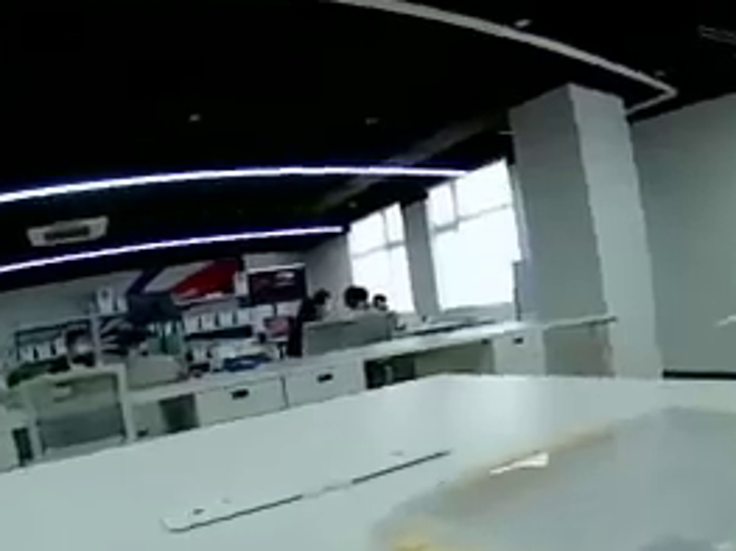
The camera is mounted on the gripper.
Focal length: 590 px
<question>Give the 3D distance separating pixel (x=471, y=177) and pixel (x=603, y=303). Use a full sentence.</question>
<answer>The 3D distance between pixel (x=471, y=177) and pixel (x=603, y=303) comes to 2.36 metres.</answer>
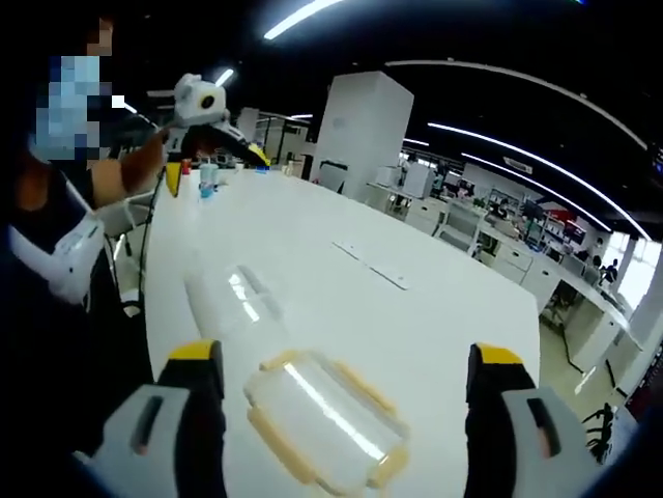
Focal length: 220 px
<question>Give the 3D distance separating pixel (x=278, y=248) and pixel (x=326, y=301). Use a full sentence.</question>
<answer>The 3D distance between pixel (x=278, y=248) and pixel (x=326, y=301) comes to 0.25 metres.</answer>
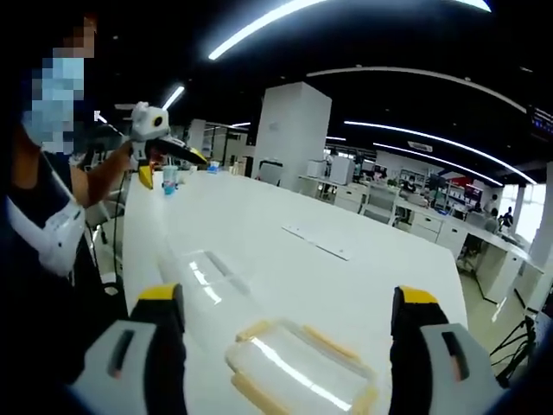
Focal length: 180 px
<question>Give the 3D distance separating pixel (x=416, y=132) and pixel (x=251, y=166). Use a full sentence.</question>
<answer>The 3D distance between pixel (x=416, y=132) and pixel (x=251, y=166) comes to 4.49 metres.</answer>
